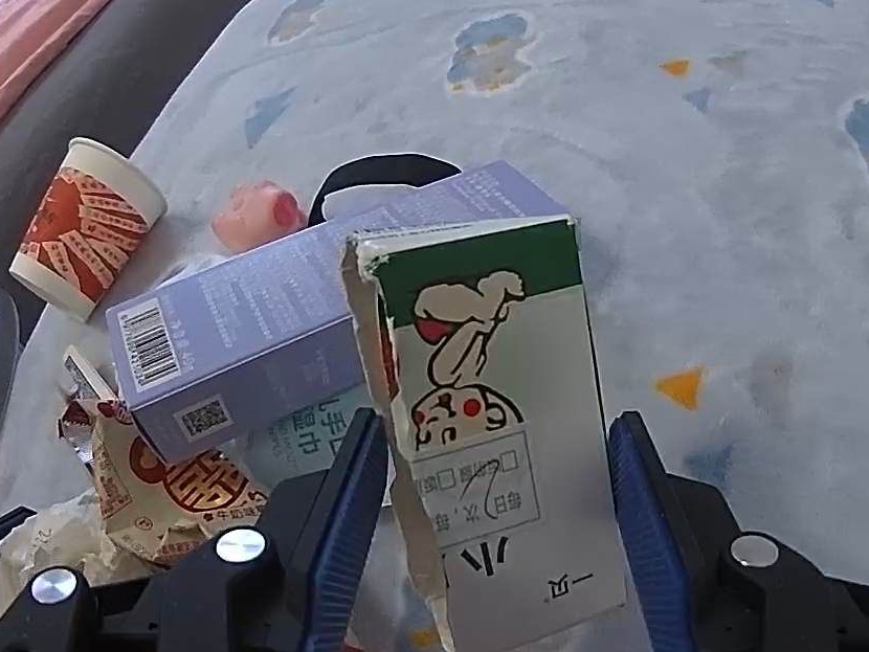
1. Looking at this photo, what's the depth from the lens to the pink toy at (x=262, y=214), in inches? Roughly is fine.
Roughly 10 inches
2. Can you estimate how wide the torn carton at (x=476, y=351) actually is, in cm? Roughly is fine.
Roughly 4 centimetres
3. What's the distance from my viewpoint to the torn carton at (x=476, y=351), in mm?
Roughly 102 millimetres
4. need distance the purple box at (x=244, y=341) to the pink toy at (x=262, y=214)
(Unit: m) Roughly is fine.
Roughly 0.11 metres
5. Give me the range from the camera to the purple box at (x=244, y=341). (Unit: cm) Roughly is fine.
Roughly 17 centimetres
